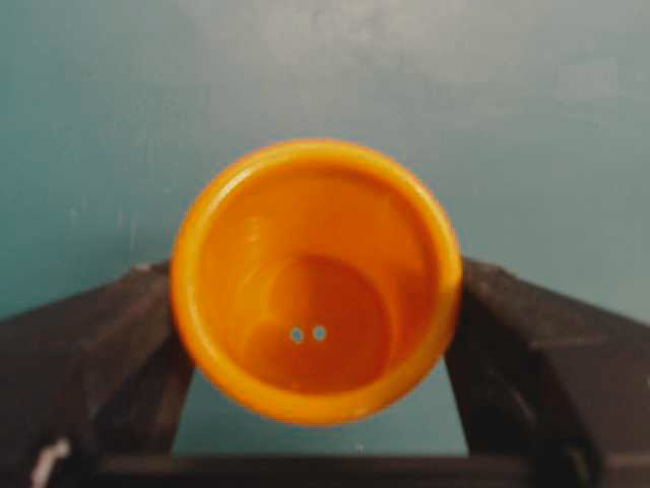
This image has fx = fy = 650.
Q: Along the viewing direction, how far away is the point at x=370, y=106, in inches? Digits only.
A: 10.2
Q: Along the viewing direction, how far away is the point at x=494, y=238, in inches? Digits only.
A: 9.5
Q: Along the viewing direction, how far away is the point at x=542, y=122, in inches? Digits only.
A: 10.1
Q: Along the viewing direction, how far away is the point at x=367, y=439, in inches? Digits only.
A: 9.0
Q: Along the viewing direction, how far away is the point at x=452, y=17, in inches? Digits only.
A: 10.7
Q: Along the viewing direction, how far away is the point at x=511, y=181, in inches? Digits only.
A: 9.8
